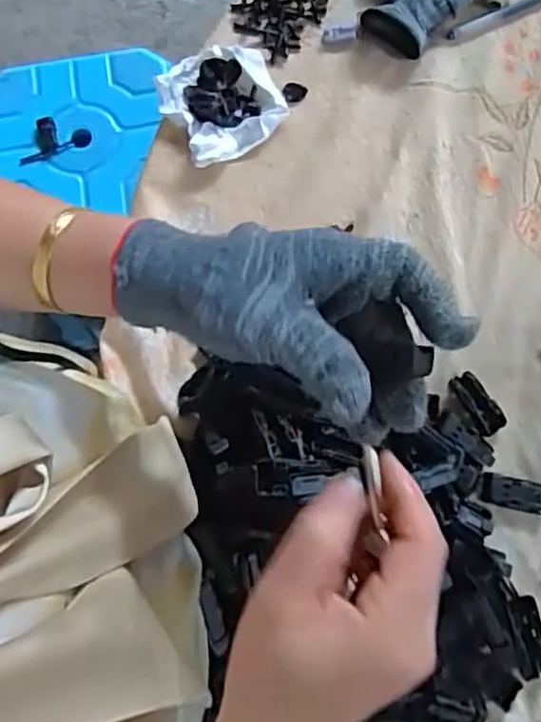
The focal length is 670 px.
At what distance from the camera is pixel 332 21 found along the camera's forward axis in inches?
22.59

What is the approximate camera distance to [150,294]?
1.024ft

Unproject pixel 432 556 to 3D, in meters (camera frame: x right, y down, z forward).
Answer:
(0.064, 0.070, 0.281)

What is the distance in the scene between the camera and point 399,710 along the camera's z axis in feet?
1.560

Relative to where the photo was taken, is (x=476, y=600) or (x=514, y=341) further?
(x=514, y=341)

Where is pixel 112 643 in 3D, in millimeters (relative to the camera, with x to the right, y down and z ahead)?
(-57, 99, 297)

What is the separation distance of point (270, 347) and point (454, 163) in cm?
34.1

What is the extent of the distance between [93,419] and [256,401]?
0.116m

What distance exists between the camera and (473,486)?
513 mm

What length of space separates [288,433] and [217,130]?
267 millimetres

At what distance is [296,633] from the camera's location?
0.277m

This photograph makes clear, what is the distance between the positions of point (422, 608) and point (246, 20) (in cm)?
51.6

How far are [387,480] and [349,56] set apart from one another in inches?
16.82

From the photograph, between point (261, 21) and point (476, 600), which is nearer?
point (476, 600)

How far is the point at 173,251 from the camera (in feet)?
1.020

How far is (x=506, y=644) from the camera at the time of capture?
48.5 cm

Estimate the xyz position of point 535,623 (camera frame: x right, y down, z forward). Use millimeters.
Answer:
(181, 166, 494)

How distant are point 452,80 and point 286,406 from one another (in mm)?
332

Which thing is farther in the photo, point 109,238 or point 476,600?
point 476,600

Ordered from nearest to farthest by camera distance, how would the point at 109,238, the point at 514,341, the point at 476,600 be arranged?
1. the point at 109,238
2. the point at 476,600
3. the point at 514,341

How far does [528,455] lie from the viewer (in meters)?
0.514

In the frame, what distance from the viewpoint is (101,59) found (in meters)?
0.896

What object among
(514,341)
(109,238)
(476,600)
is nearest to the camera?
(109,238)
